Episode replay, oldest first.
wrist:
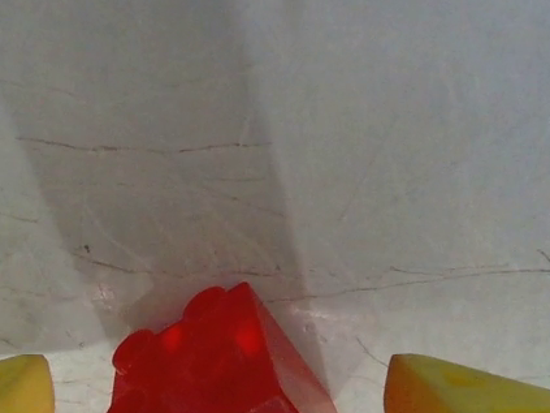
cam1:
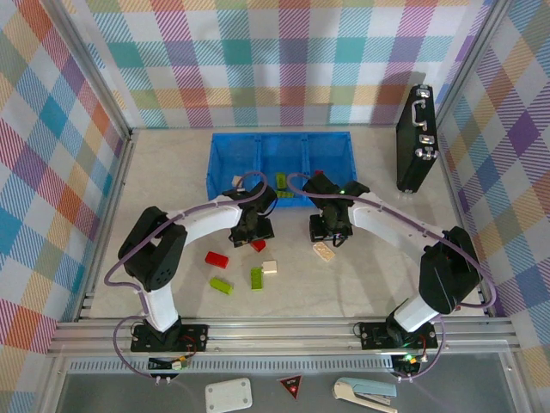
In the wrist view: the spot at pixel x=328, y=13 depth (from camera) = 3 in
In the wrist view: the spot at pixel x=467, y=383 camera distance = 3 in
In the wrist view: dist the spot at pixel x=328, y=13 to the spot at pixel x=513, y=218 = 2 in
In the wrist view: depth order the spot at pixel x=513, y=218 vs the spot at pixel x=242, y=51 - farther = The spot at pixel x=513, y=218
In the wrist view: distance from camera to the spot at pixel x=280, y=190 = 4 in
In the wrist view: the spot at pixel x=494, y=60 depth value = 4 in
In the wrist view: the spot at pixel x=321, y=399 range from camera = 4 in
